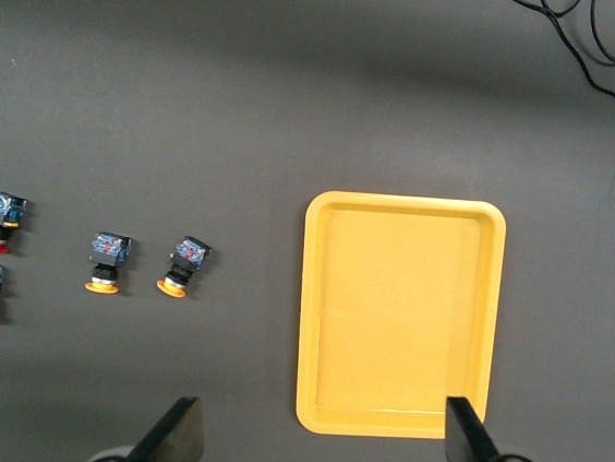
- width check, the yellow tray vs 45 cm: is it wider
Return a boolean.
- False
